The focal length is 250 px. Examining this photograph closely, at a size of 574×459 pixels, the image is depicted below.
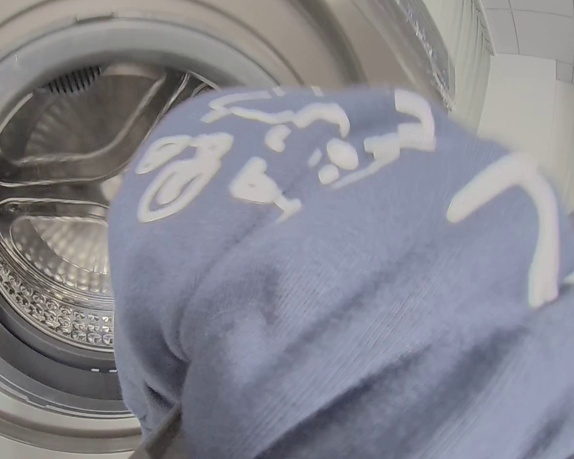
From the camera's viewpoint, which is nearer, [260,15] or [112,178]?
[260,15]

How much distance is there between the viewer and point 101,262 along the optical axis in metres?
0.376

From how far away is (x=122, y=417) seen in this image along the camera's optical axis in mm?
173

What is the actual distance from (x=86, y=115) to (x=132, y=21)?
302 mm

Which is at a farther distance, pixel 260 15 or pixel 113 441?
pixel 113 441

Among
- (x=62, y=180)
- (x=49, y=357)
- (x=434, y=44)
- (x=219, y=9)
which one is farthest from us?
(x=62, y=180)

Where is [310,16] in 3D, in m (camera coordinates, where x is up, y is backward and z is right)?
(0.159, -0.156, 0.023)

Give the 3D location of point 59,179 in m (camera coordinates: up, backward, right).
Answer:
(0.084, -0.291, -0.352)

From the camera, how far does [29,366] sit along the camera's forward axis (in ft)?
0.401

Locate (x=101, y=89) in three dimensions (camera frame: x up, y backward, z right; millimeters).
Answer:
(220, -288, -275)

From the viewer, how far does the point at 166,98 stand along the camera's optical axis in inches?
14.06

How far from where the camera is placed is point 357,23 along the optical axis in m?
0.173

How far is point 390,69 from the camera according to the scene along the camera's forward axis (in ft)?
0.706

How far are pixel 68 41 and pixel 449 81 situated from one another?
0.411m

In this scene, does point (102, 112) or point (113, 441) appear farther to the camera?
point (102, 112)

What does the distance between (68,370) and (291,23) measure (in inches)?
13.98

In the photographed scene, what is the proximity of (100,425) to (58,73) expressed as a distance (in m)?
0.299

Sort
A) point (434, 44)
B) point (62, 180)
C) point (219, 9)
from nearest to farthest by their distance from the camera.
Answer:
point (219, 9) → point (434, 44) → point (62, 180)

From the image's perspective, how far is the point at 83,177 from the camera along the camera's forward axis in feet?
1.024

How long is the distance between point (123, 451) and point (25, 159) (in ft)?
1.424

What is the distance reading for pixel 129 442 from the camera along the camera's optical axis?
0.617 feet

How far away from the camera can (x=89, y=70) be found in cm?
12.1

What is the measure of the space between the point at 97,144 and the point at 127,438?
407 millimetres
